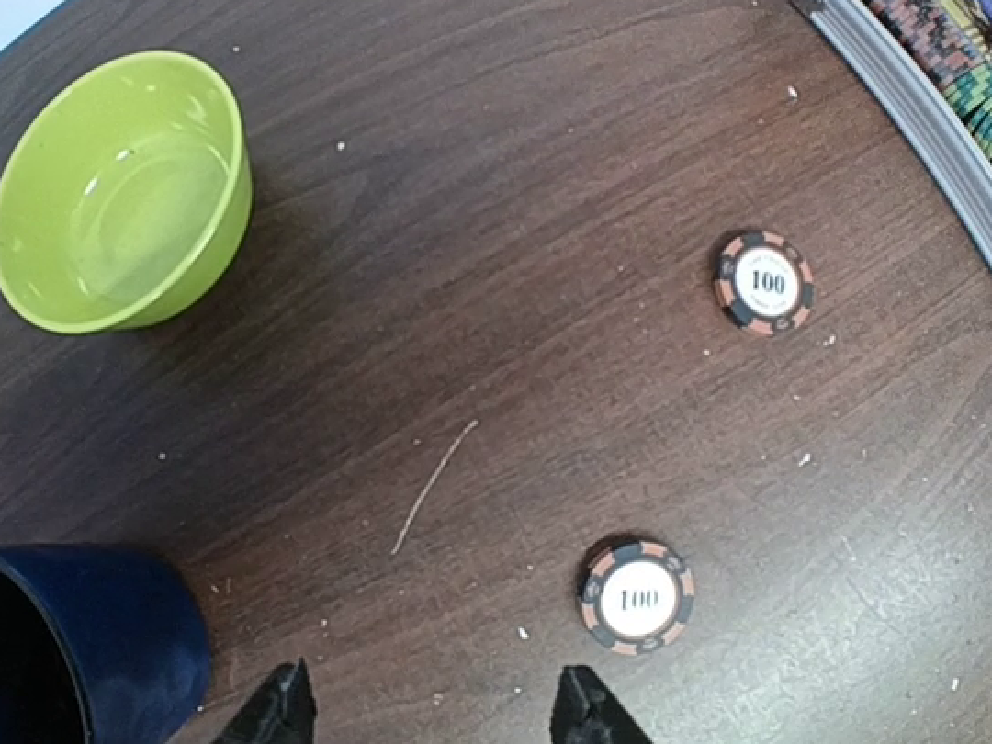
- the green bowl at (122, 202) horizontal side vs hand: left
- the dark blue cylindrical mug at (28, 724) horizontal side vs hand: left
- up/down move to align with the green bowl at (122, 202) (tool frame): up by 6 centimeters
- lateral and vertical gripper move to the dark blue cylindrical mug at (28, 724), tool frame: left by 15 centimeters / down by 11 centimeters
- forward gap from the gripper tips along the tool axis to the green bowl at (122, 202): 18 centimeters
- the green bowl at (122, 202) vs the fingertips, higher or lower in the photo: higher
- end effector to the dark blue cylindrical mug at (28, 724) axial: 4 centimeters
